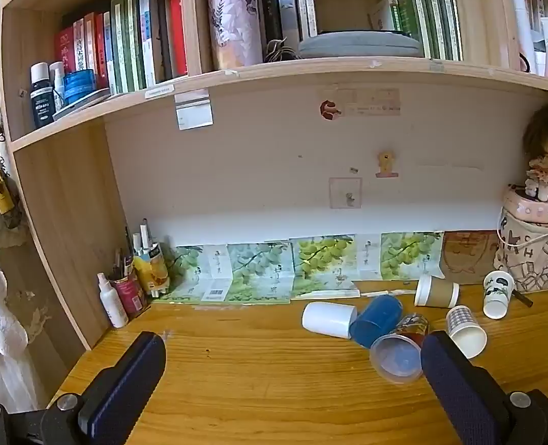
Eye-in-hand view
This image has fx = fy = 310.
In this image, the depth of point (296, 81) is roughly 22.9 inches.
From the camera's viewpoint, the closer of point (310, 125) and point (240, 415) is point (240, 415).
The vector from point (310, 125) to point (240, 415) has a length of 21.4 inches.
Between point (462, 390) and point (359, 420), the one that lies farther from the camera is point (359, 420).
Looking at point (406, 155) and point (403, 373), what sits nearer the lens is point (403, 373).
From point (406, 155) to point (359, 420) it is 20.1 inches.
